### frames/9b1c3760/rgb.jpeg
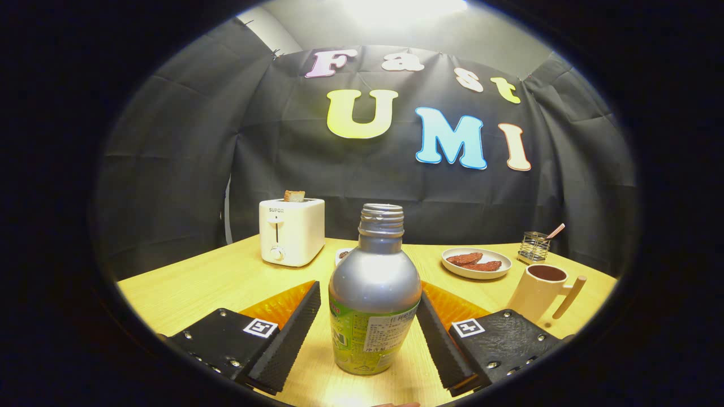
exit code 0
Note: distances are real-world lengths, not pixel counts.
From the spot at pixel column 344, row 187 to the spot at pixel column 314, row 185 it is 0.122 meters.
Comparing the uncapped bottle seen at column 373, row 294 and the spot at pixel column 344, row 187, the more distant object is the spot at pixel column 344, row 187.
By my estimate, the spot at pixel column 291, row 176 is 0.709 meters from the camera.
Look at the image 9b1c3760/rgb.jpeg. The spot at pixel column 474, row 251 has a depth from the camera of 0.493 meters.
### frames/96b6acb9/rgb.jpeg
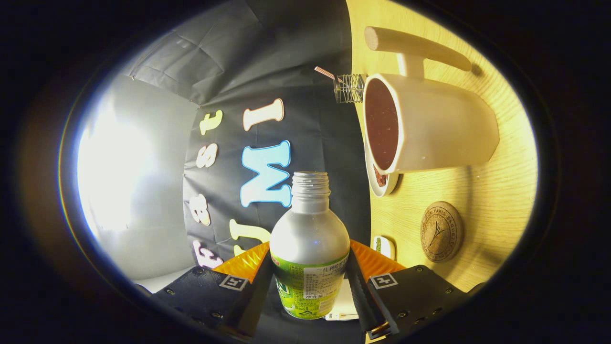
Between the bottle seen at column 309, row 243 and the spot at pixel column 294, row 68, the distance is 0.999 meters.
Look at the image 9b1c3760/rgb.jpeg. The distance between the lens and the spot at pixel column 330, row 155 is 0.697 meters.
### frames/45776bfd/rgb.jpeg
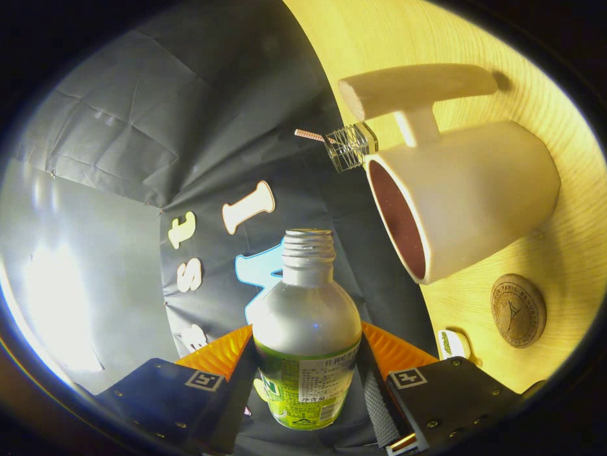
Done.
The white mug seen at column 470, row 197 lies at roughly 0.067 meters from the camera.
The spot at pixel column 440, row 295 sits 0.361 meters from the camera.
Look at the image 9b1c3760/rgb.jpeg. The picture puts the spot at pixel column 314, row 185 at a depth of 0.706 meters.
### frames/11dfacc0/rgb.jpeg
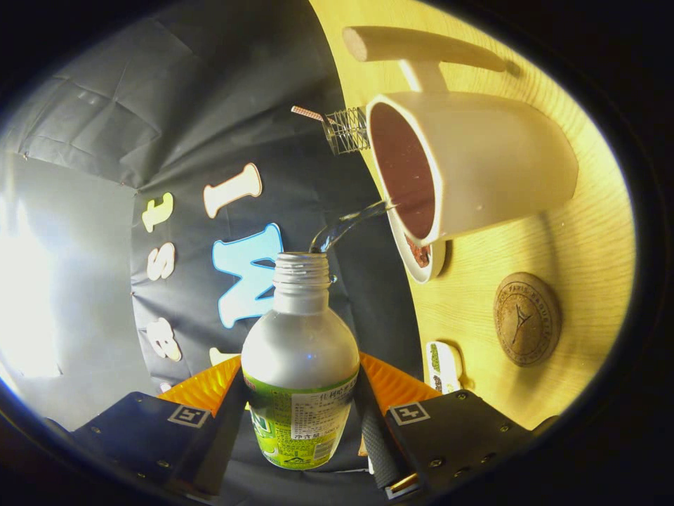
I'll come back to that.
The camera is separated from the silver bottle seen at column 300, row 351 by 0.092 meters.
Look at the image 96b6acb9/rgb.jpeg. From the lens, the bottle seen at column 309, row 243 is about 0.094 meters away.
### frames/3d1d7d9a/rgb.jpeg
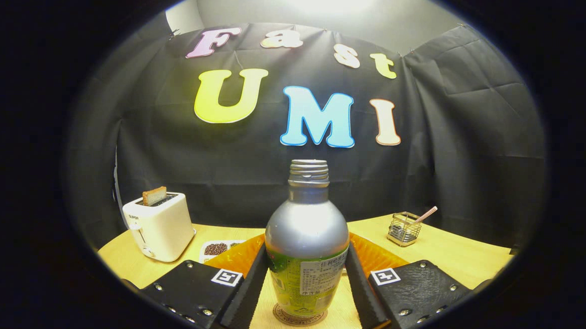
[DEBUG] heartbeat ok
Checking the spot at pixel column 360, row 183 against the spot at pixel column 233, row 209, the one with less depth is the spot at pixel column 233, row 209.
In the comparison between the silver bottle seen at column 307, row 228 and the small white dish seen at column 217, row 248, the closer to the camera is the silver bottle.
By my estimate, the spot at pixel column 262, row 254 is 0.105 meters from the camera.
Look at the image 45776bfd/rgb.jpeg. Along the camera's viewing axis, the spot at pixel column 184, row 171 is 1.009 meters out.
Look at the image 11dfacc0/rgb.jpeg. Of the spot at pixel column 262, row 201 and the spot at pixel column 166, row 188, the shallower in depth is the spot at pixel column 262, row 201.
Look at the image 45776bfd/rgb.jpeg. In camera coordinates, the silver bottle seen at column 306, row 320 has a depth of 0.093 meters.
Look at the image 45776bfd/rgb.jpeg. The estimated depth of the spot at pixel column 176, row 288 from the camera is 0.996 meters.
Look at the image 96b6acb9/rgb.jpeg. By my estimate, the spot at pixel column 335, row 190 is 0.634 meters from the camera.
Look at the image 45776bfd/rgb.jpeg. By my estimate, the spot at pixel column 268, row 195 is 0.865 meters from the camera.
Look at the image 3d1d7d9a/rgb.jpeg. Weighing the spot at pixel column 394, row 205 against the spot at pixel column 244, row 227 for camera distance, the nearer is the spot at pixel column 244, row 227.
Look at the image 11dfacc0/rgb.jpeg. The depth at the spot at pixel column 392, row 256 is 0.628 meters.
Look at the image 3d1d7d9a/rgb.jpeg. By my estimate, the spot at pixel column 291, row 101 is 0.637 meters from the camera.
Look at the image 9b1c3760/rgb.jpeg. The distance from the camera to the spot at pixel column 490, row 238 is 0.675 meters.
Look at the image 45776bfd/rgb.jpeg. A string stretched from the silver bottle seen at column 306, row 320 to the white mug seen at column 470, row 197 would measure 0.098 meters.
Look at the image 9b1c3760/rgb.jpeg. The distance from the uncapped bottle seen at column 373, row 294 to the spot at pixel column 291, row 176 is 0.726 meters.
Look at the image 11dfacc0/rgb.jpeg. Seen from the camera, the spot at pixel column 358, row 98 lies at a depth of 0.363 meters.
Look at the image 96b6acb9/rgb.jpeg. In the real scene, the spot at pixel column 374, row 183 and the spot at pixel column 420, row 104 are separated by 0.349 meters, point to point.
